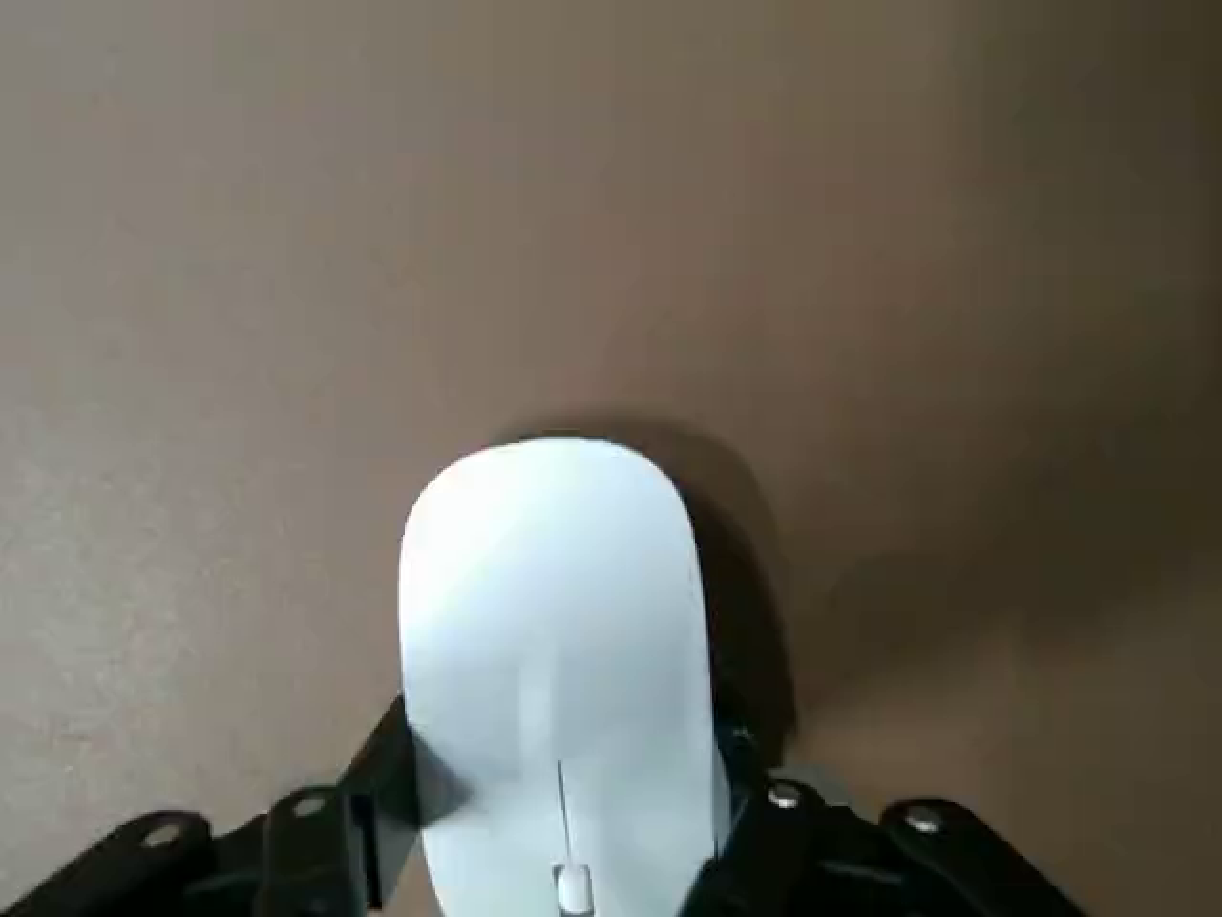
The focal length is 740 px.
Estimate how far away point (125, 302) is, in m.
0.149
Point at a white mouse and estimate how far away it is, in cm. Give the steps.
Location: (554, 635)
Edge pixels: (406, 696), (706, 668)
Size in pixels = √((706 − 406)² + (696 − 668)²) = 301 px
Actual size ≈ 5.7 cm
Depth = focal length × actual size ÷ size in pixels = 740 × 5.7 ÷ 301 = 14.0 cm
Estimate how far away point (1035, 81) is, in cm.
14.1
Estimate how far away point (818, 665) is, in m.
0.157
